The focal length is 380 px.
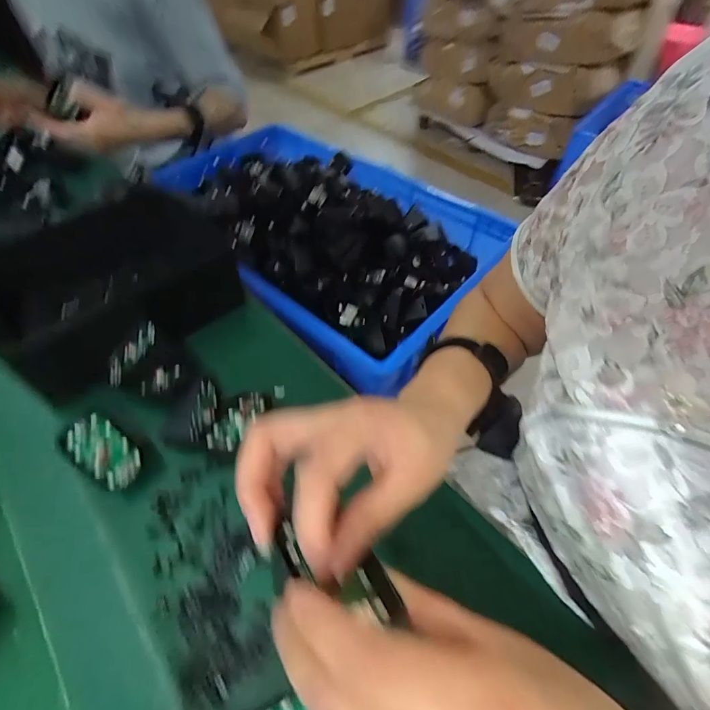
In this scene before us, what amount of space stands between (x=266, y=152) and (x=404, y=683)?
857 mm

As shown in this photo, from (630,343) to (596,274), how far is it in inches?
1.53

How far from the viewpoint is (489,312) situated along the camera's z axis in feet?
1.138

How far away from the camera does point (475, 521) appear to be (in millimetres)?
337

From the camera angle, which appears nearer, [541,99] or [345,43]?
[541,99]

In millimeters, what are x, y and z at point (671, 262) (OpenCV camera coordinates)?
(145, -43, 176)

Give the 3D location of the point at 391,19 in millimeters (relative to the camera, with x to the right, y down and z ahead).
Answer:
(210, -1949, 2151)

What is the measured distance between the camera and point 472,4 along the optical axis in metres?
1.342

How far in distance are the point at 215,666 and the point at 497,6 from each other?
5.955ft

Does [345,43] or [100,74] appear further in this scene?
[345,43]

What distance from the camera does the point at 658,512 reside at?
175 mm

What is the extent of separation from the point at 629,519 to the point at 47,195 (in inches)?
30.48

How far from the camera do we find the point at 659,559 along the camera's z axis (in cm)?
17.2

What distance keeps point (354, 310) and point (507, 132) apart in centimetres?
146.8

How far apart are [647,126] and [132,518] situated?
0.435 metres

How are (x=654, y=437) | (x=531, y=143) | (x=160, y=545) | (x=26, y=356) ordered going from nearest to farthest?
1. (x=654, y=437)
2. (x=160, y=545)
3. (x=26, y=356)
4. (x=531, y=143)

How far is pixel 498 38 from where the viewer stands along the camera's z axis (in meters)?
1.353

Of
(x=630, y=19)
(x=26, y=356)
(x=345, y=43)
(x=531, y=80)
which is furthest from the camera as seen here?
(x=345, y=43)

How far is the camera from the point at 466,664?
12.3 centimetres

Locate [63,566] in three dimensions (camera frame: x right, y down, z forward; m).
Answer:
(-0.231, 0.167, 0.307)

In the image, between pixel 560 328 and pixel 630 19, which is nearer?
pixel 560 328

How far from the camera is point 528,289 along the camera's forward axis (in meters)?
0.274

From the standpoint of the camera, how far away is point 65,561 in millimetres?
310
